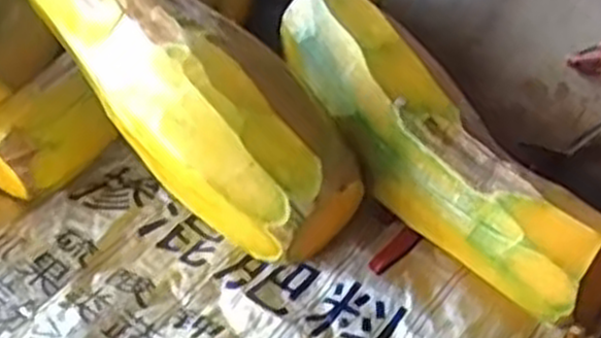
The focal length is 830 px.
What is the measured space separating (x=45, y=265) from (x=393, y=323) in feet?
0.873

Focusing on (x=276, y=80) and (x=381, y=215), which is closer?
(x=276, y=80)

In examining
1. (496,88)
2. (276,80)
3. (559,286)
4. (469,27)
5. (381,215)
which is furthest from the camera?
(469,27)

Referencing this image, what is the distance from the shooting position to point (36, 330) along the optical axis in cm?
60.8

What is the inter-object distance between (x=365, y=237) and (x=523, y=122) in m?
0.281

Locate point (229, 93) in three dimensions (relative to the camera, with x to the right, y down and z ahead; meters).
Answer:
(-0.051, -0.054, 0.598)

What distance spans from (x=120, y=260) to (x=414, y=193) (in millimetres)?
232

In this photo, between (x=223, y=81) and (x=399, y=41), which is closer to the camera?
(x=223, y=81)

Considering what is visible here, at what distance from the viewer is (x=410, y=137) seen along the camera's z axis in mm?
626

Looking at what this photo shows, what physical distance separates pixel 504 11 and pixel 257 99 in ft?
1.879

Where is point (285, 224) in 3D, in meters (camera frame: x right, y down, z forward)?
(-0.011, 0.039, 0.590)

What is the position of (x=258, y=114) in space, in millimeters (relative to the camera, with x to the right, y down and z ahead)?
(-30, -39, 592)

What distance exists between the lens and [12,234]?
67.1cm

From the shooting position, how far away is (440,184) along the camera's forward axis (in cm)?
60.9

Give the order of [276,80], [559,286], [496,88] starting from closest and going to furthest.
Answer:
[559,286], [276,80], [496,88]

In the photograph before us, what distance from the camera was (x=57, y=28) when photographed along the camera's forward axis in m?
0.693

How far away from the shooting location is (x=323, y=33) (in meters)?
0.709

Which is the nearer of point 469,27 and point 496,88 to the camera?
point 496,88

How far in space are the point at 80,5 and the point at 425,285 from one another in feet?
1.133

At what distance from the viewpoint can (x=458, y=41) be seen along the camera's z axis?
93.4 centimetres

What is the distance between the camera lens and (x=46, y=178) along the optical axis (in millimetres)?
688

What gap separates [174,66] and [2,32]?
0.830 ft

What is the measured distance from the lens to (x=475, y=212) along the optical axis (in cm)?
59.0
